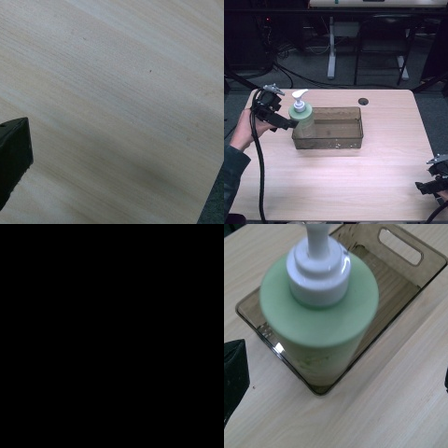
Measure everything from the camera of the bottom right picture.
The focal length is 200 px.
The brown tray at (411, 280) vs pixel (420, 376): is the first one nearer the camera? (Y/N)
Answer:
N
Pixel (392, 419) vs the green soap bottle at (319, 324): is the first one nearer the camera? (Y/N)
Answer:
N
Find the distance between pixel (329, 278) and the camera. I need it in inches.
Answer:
Approximately 4.1 in.
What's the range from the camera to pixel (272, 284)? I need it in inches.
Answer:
It's roughly 5.0 in from the lens.
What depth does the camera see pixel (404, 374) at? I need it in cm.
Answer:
30.6 cm from the camera.
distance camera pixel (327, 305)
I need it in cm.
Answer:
About 12.0 cm.
